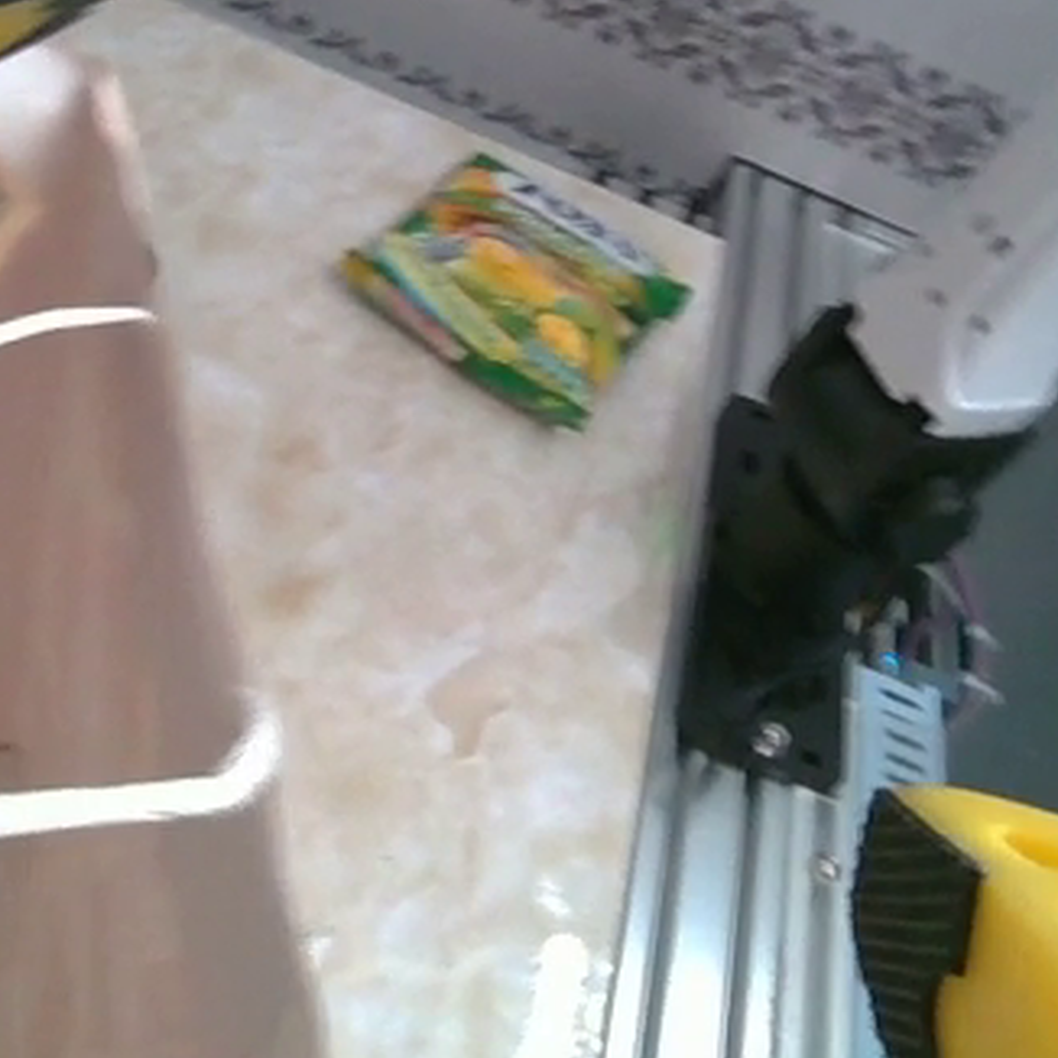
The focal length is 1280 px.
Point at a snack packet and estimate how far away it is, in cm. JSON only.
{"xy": [514, 283], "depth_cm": 60.5}
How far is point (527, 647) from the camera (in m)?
0.512
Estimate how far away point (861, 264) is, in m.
0.760
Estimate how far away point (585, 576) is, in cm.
54.5
